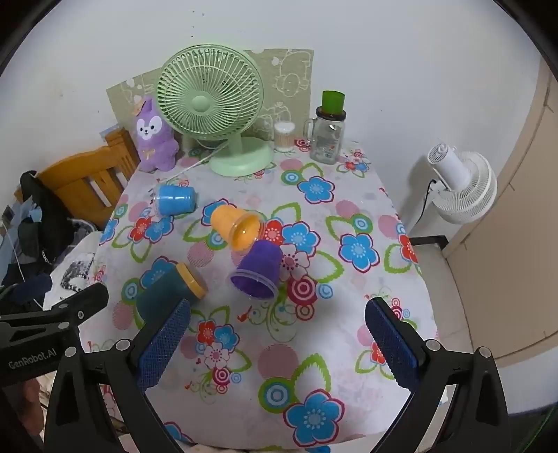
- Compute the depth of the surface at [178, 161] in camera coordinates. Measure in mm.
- 564 millimeters.
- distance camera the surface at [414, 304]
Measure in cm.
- 31.3 centimeters.
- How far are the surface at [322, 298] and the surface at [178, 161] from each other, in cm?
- 54.3 centimeters.
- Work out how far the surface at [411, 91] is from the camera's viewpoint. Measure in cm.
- 45.0 centimeters.
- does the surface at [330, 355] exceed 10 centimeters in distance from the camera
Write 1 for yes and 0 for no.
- 1
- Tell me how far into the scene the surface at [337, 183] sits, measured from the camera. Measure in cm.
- 48.6 centimeters.
